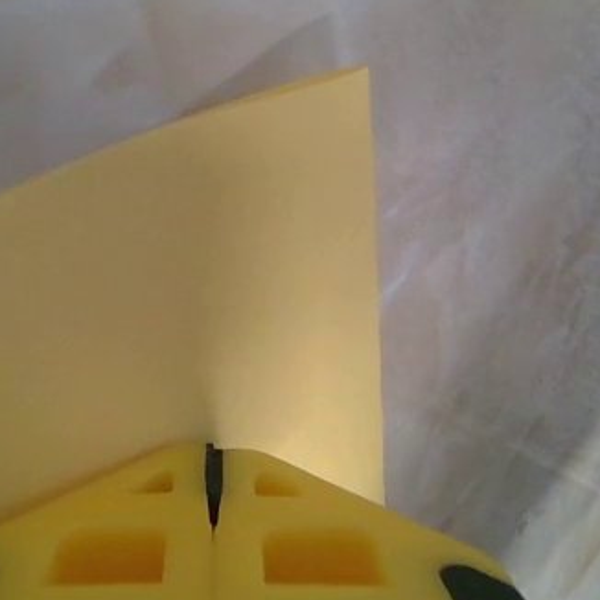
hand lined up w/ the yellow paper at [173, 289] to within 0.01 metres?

Nope.

